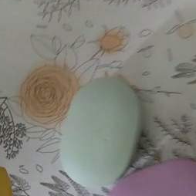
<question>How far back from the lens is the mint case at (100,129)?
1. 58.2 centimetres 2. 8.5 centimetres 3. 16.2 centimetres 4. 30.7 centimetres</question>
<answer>3. 16.2 centimetres</answer>
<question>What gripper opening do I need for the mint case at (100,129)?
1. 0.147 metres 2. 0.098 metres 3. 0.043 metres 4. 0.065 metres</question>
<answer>3. 0.043 metres</answer>
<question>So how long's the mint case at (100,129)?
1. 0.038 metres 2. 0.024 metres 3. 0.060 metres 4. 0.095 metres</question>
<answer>3. 0.060 metres</answer>
